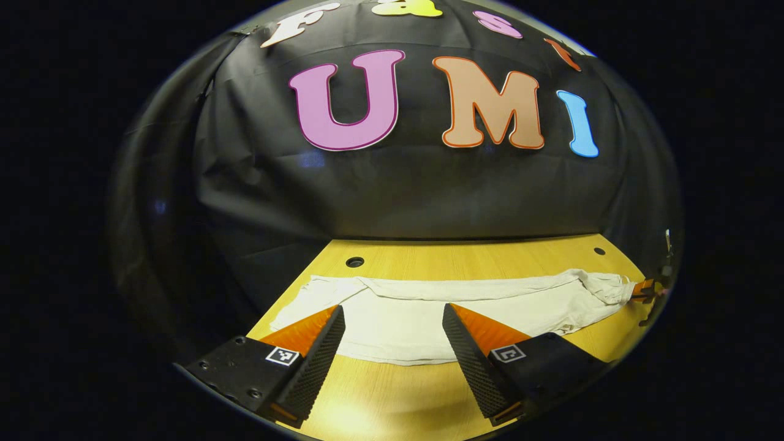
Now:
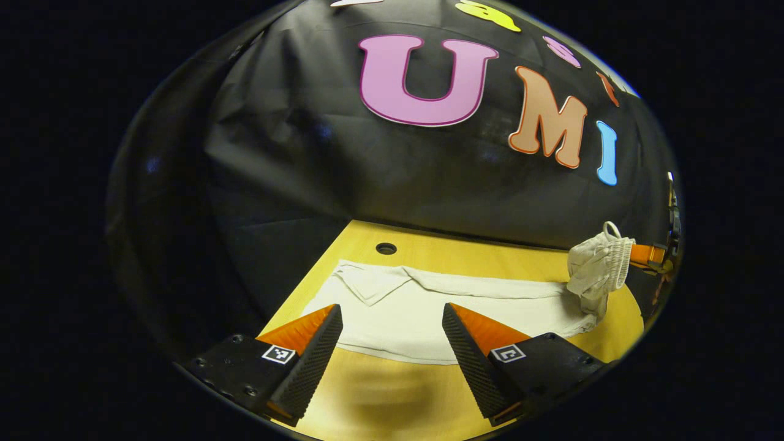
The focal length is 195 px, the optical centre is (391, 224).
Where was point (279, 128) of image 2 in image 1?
[250, 173]
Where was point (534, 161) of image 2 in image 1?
[486, 152]
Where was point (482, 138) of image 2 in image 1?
[419, 143]
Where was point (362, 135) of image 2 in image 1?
[312, 167]
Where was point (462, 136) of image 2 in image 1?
[398, 147]
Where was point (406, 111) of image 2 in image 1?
[339, 139]
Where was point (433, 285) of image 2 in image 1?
[385, 292]
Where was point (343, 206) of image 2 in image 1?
[320, 230]
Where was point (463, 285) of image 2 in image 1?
[417, 289]
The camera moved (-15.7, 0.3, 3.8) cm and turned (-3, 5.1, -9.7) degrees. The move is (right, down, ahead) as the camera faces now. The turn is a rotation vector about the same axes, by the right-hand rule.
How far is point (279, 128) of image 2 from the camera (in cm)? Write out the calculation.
In image 1: (250, 173)
Lens distortion: too large to triangulate
Depth ≈ 40.6 cm
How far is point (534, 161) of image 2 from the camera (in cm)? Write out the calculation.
In image 1: (486, 152)
Lens distortion: too large to triangulate
Depth ≈ 38.4 cm
